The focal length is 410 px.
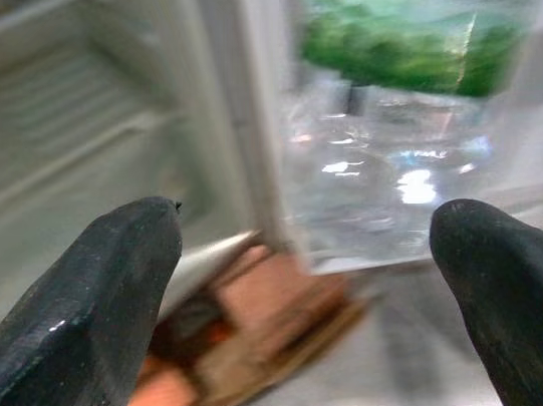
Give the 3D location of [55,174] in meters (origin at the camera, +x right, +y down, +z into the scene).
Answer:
(-0.255, -0.033, 0.483)

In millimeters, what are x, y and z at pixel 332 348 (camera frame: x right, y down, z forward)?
(124, 295, 826)

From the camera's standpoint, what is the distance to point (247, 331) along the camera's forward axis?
2.124 feet

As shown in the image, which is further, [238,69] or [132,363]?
[238,69]

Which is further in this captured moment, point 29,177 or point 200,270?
point 200,270

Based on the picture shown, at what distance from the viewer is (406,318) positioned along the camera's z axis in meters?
0.846

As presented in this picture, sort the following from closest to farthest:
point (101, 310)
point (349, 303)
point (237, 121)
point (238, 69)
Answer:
point (101, 310) → point (238, 69) → point (237, 121) → point (349, 303)

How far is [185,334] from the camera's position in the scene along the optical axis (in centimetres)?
85.9

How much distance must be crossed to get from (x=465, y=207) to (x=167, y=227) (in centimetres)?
6.7

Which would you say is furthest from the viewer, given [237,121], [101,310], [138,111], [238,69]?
[138,111]

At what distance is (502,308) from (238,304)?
624 mm

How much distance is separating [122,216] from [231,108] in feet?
1.068

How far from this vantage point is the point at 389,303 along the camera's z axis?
867 millimetres

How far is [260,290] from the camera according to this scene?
68.5 centimetres

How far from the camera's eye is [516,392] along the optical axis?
0.071 metres

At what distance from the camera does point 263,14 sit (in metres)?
0.284

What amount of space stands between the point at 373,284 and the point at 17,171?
2.301 ft

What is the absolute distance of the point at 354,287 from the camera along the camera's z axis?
896 millimetres

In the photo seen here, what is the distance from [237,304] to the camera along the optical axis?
67.3cm

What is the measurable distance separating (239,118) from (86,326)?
34.4 centimetres

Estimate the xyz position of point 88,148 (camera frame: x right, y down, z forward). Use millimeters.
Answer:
(-222, -66, 496)

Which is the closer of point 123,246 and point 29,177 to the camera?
point 123,246

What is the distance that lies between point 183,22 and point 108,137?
0.682 feet
